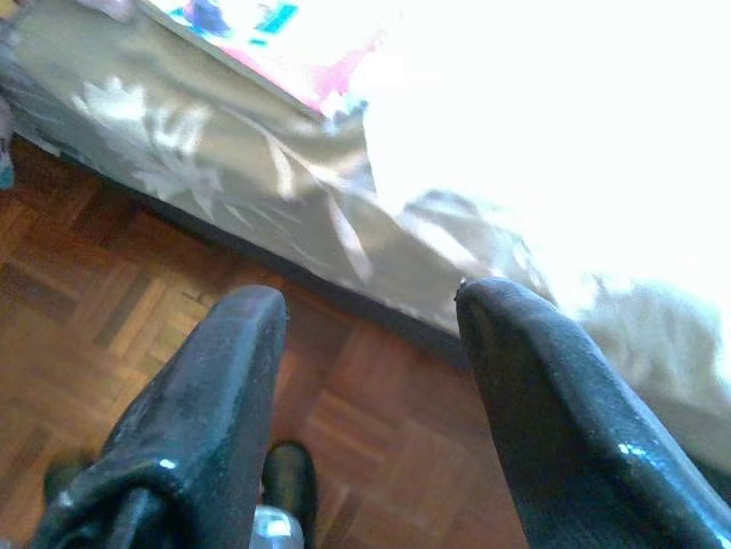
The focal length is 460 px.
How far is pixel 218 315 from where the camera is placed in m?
0.078

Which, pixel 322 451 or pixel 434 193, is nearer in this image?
pixel 434 193

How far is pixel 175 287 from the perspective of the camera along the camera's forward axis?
2.257 ft

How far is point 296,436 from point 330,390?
8.4 centimetres

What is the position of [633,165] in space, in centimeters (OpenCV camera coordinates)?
(15.7, -6.0, 26.2)

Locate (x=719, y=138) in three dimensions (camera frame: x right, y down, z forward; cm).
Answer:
(20.7, -7.5, 26.3)

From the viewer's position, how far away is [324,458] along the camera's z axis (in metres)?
0.675

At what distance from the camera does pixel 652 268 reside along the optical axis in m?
0.268

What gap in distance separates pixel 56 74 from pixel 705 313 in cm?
44.8

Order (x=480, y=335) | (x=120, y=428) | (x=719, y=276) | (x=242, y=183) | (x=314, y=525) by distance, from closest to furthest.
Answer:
(x=120, y=428)
(x=480, y=335)
(x=719, y=276)
(x=242, y=183)
(x=314, y=525)

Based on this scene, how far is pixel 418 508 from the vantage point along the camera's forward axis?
2.181 feet

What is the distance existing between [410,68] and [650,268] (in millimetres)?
184

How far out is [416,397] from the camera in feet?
2.212

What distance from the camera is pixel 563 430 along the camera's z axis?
2.46 inches

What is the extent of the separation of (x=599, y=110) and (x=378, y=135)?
0.129 meters

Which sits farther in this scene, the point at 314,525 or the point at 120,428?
the point at 314,525

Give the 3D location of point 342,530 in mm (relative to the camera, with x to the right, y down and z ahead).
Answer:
(-28, 380, 668)

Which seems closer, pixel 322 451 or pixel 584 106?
pixel 584 106

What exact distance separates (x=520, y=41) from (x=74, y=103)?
31.5 cm

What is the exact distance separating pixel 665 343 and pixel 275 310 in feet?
0.911

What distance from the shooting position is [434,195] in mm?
276

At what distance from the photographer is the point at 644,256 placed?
26.8 centimetres

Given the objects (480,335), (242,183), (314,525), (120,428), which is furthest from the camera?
(314,525)
